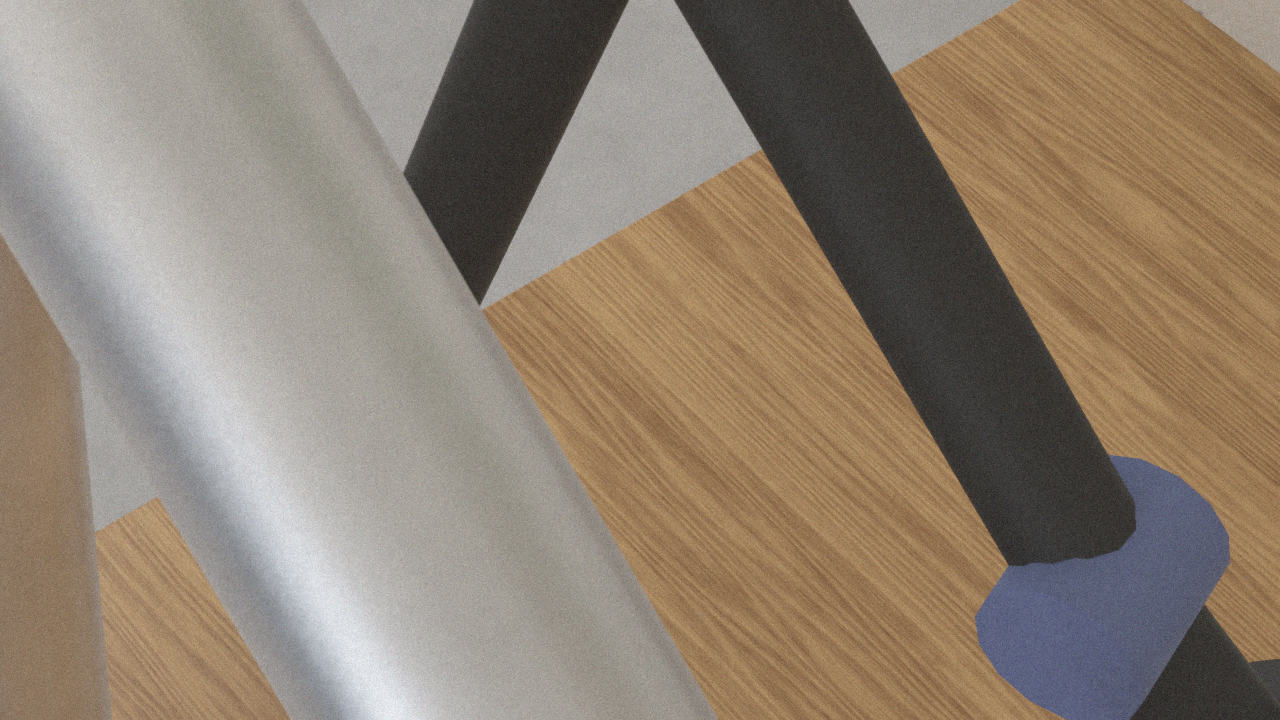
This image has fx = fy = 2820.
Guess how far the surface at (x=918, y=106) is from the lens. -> 1.40 metres.
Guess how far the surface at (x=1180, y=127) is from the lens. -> 1.39 metres.
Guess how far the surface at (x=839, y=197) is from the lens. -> 0.75 metres.
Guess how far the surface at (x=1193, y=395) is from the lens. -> 1.28 metres.
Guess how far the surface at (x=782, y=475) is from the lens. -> 1.24 metres.
